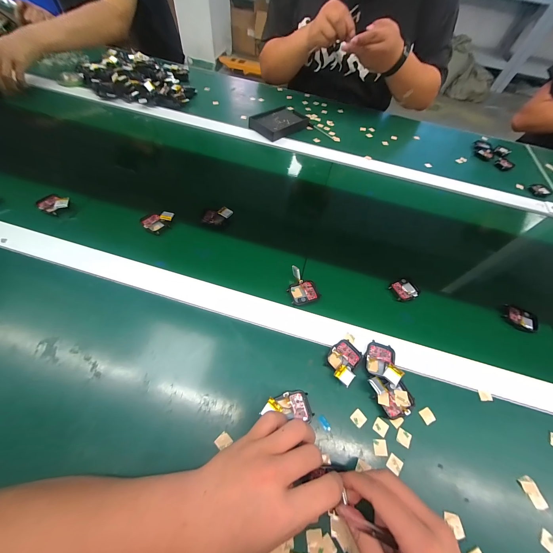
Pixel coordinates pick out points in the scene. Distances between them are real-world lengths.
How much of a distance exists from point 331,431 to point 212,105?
31.31 inches

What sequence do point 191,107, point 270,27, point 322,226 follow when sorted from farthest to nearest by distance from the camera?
point 322,226
point 270,27
point 191,107

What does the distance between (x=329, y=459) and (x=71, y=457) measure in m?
0.275

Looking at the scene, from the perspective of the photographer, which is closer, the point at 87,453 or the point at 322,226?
the point at 87,453

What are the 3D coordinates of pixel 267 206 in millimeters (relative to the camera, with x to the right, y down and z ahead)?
(-37, -291, 979)

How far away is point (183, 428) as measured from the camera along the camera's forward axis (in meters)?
0.263

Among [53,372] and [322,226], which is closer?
[53,372]

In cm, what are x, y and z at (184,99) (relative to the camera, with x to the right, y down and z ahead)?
(-24.4, -46.8, 61.8)

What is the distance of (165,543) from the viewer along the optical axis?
17.8 centimetres

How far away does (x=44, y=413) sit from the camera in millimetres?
268

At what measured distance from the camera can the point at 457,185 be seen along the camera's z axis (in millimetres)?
552

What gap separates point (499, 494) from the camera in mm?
259

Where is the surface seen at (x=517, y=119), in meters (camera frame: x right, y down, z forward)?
(0.897, -0.583, 0.869)

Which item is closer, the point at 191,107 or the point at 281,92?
the point at 191,107

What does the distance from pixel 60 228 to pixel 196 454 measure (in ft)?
1.331

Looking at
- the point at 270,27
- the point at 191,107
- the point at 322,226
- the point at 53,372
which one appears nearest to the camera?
the point at 53,372

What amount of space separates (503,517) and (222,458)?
12.13 inches

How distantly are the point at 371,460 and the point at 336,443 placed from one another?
0.138 ft

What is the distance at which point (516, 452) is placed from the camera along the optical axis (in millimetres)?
281

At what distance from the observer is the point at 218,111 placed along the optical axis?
64.5 cm

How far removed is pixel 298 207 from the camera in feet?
3.307

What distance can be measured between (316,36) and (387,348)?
74.7 cm

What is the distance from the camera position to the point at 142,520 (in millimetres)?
181
